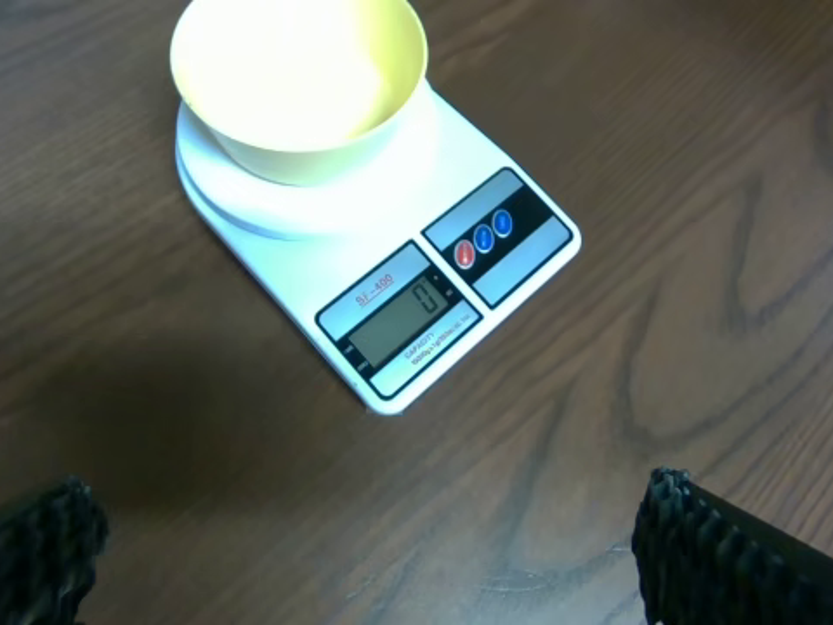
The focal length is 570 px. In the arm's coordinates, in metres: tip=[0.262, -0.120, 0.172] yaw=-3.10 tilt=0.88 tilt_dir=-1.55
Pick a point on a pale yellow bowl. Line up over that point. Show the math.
Pale yellow bowl: pixel (297, 70)
Spot straight below the gripper: (361, 547)
Offset right in the picture ≈ -0.039 m
Offset up in the picture ≈ 0.232 m
Picture right, in the arm's axes = (cos(yaw), sin(yaw)) = (cos(-3.10), sin(-3.10)) = (-0.999, -0.042)
Picture up, in the arm's axes = (-sin(yaw), cos(yaw)) = (0.042, -0.999)
Move = offset right · picture right + offset up · picture up = -0.039 · (-0.999, -0.042) + 0.232 · (0.042, -0.999) = (0.049, -0.230) m
New position = tip + move = (0.262, -0.120) + (0.049, -0.230) = (0.311, -0.350) m
Distance to move = √(0.049² + (-0.230)²) = 0.235 m
Already lined up (within 0.02 m)? 0.235 ≥ 0.02, so no
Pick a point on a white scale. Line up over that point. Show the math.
White scale: pixel (398, 254)
Spot straight below the gripper: (361, 547)
Offset right in the picture ≈ 0.016 m
Offset up in the picture ≈ 0.139 m
Picture right, in the arm's axes = (cos(yaw), sin(yaw)) = (cos(-3.10), sin(-3.10)) = (-0.999, -0.042)
Picture up, in the arm's axes = (-sin(yaw), cos(yaw)) = (0.042, -0.999)
Move = offset right · picture right + offset up · picture up = 0.016 · (-0.999, -0.042) + 0.139 · (0.042, -0.999) = (-0.010, -0.140) m
New position = tip + move = (0.262, -0.120) + (-0.010, -0.140) = (0.252, -0.260) m
Distance to move = √((-0.010)² + (-0.140)²) = 0.140 m
Already lined up (within 0.02 m)? 0.140 ≥ 0.02, so no
